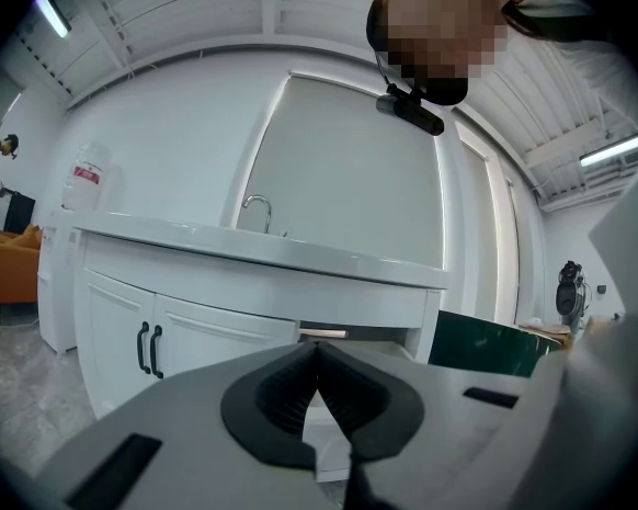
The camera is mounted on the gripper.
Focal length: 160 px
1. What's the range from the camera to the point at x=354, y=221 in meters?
About 1.03 meters.
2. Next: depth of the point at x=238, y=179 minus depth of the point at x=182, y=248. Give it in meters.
About 0.59 meters.
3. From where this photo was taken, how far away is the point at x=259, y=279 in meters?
About 0.28 meters.
